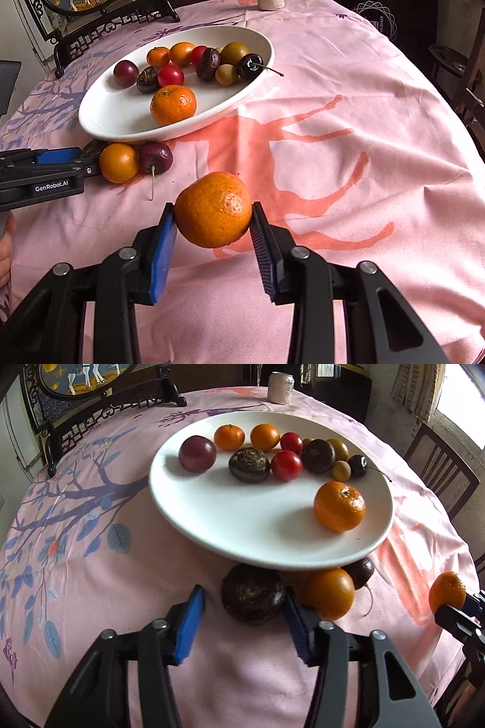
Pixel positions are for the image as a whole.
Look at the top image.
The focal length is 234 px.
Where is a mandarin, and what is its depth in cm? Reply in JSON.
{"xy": [174, 104], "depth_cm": 20.6}
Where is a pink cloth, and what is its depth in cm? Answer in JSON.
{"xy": [350, 138], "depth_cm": 17.1}
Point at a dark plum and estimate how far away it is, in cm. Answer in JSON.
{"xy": [155, 157], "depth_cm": 19.2}
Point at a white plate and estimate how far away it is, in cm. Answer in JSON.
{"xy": [112, 114], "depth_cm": 27.9}
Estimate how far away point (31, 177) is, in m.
0.119
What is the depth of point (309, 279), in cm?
6.1
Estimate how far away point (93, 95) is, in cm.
29.5
